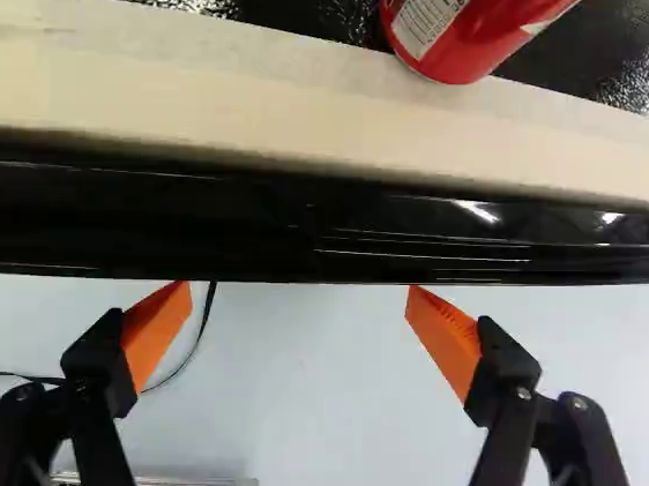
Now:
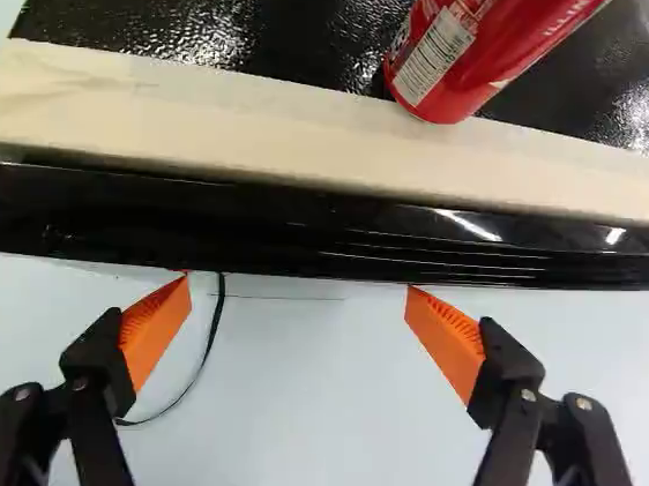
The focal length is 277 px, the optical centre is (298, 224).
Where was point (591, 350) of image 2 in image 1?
[584, 320]
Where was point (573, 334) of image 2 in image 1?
[567, 304]
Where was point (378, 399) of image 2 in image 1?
[372, 368]
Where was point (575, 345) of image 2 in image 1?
[569, 315]
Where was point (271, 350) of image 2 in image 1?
[268, 323]
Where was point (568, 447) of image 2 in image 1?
on the gripper
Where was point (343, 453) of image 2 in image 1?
[338, 417]
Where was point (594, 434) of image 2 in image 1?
on the gripper
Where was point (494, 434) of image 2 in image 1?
on the gripper
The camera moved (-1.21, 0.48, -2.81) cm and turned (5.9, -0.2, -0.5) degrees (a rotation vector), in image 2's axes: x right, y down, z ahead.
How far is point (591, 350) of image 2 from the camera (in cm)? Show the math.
Match in image 1: (584, 320)
Lens distortion: too large to triangulate
Estimated depth ≈ 109.6 cm
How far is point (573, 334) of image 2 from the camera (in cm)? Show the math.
Match in image 1: (567, 304)
Lens distortion: too large to triangulate
Estimated depth ≈ 109.9 cm
